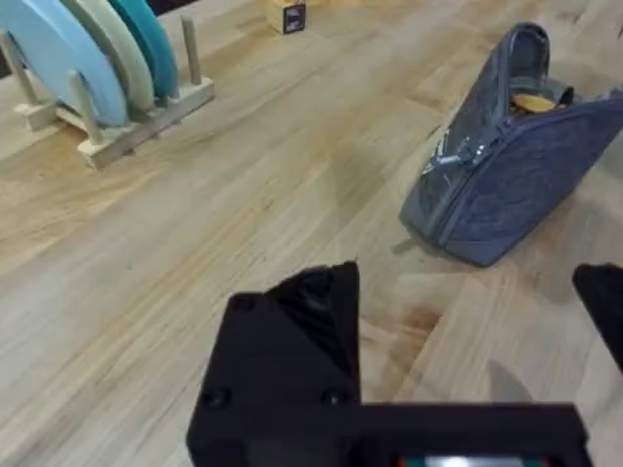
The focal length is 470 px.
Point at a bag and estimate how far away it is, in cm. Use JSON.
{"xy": [519, 175], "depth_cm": 31.3}
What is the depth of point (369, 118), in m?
0.43
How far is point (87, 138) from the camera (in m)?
0.36
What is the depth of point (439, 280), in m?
0.32
